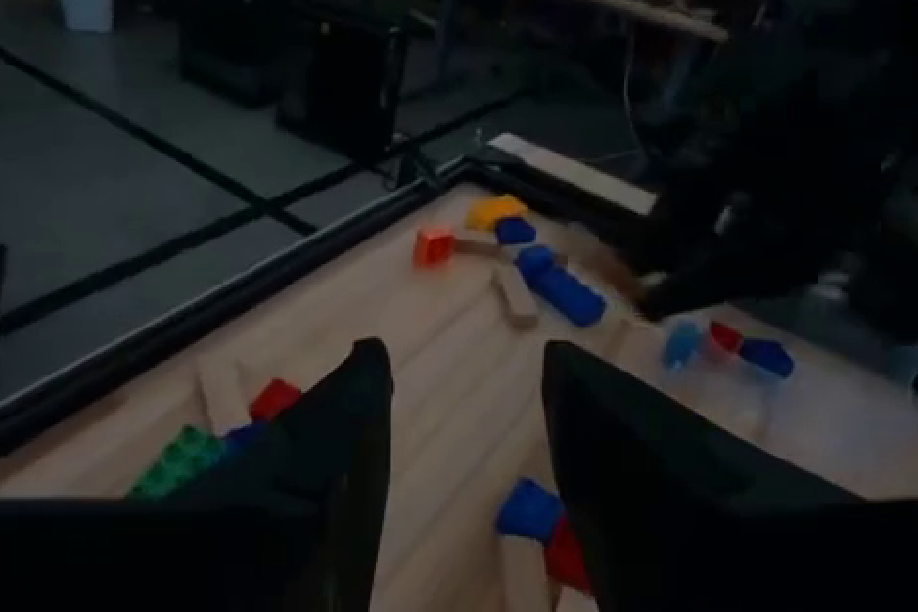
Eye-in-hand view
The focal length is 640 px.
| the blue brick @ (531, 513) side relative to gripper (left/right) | Right |
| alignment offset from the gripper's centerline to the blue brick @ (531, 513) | Right: 6.0 centimetres, then down: 22.1 centimetres |
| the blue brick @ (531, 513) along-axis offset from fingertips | 21.8 centimetres |
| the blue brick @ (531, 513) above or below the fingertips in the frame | Below |
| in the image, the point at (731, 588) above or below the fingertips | Below |
